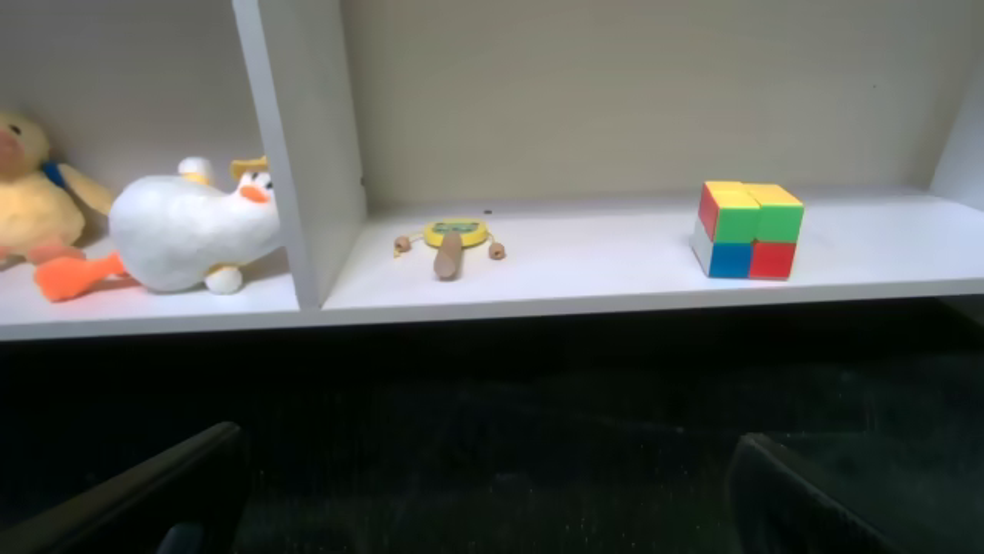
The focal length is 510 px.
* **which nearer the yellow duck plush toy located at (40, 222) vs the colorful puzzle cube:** The colorful puzzle cube
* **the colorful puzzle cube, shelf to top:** 5.4cm
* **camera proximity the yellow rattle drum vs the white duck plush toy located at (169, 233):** The white duck plush toy
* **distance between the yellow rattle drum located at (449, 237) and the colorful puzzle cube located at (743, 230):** 20.1cm
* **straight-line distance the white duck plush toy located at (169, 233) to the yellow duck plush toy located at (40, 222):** 15.7cm
